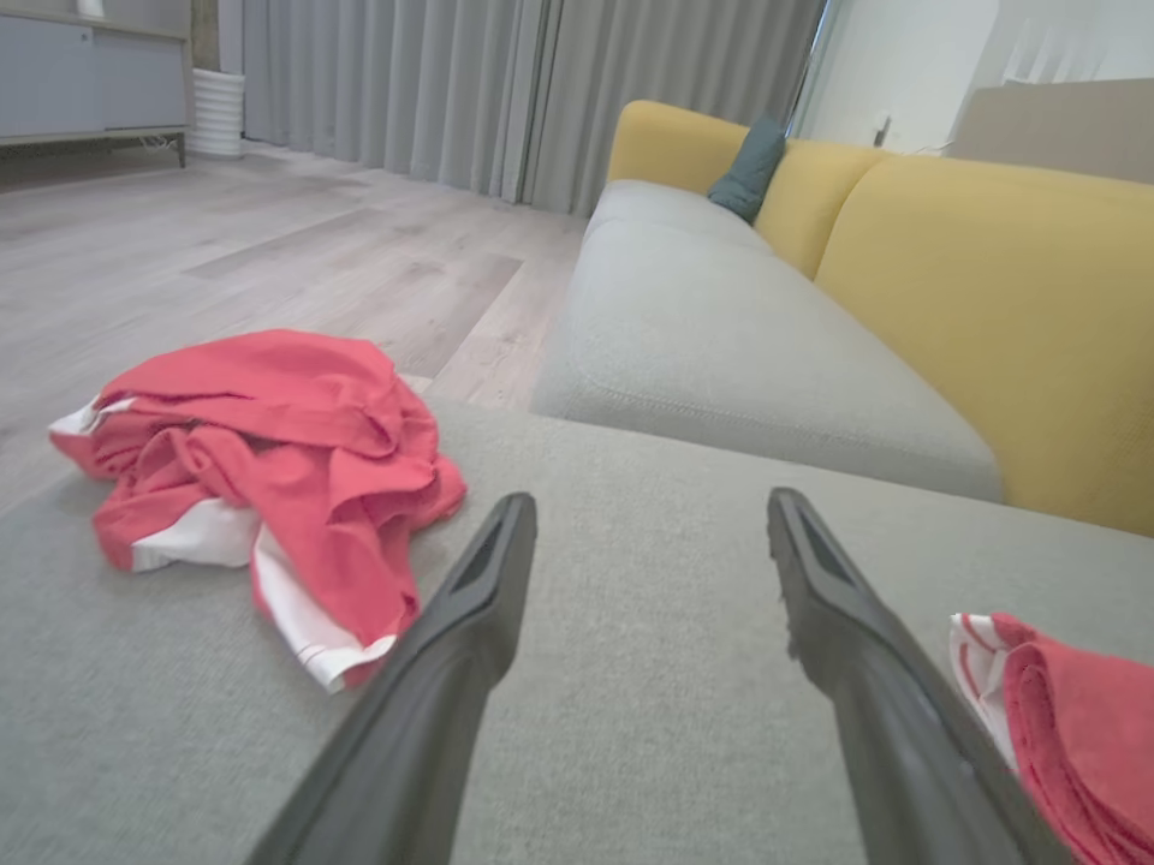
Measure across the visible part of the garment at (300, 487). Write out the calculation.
Real span ≈ 15.9 cm
Edge pixels: (114, 380), (406, 548)
Span in the image = √((406 − 114)² + (548 − 380)²) = 337 px
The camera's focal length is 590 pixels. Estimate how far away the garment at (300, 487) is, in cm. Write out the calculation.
Depth = focal length × real span ÷ span in the image = 590 × 15.9 ÷ 337 = 27.8 cm
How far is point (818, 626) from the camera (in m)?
0.080
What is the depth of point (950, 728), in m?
0.062
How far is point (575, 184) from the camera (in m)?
3.458
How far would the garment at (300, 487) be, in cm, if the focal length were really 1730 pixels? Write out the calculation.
Depth = focal length × real span ÷ span in the image = 1730 × 15.9 ÷ 337 = 81.6 cm
